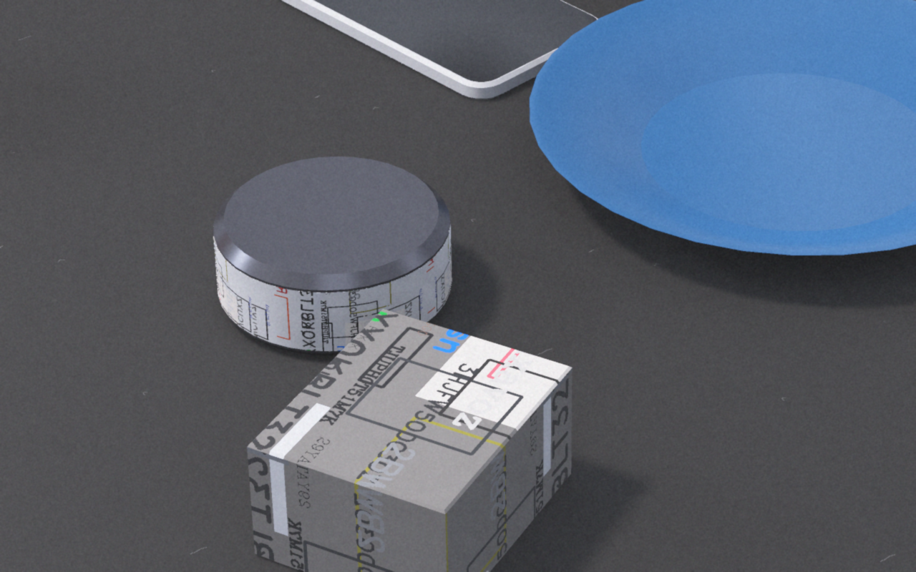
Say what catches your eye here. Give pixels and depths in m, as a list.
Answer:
- can (330, 252): 0.986 m

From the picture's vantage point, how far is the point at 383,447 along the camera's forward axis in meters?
0.877

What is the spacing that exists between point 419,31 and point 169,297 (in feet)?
0.657

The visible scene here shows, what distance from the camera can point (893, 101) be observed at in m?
1.123

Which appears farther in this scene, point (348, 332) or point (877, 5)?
point (877, 5)

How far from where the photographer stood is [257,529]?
35.35 inches

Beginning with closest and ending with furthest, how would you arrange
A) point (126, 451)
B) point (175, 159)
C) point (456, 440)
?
point (456, 440) < point (126, 451) < point (175, 159)

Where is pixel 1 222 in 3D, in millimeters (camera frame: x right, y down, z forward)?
(-174, -24, 1069)

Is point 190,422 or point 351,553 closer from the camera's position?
point 351,553

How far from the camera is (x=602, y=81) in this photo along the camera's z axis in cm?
112.1

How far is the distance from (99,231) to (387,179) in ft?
0.386

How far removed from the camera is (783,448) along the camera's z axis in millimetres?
947

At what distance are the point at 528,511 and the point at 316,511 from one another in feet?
0.244

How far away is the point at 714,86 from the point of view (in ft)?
3.724

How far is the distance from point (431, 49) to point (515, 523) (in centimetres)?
30.7

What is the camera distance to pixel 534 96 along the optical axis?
1.095m

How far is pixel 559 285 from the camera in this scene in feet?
3.373

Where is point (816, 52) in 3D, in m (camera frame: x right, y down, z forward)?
(0.147, -0.095, 1.148)
